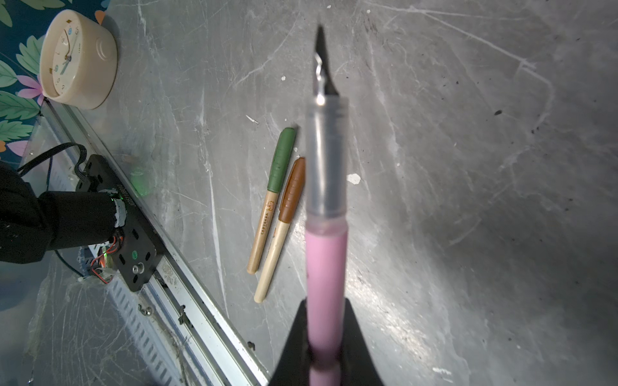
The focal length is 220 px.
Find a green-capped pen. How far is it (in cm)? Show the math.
Pixel: (288, 134)
Edge pixels: (250, 273), (289, 127)
Size in the image = sqrt((289 - 250)**2 + (273 - 127)**2) = 151 px
True size ~ 13.7 cm
Distance = focal length * true size / size in the image = 220 * 13.7 / 151 = 20.0 cm
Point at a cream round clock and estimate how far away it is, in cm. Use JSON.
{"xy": [78, 62], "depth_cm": 29.5}
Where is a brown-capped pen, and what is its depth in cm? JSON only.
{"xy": [294, 185], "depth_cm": 19.5}
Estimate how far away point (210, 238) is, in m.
0.24
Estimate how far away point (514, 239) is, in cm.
14.6
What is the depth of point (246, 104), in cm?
23.3
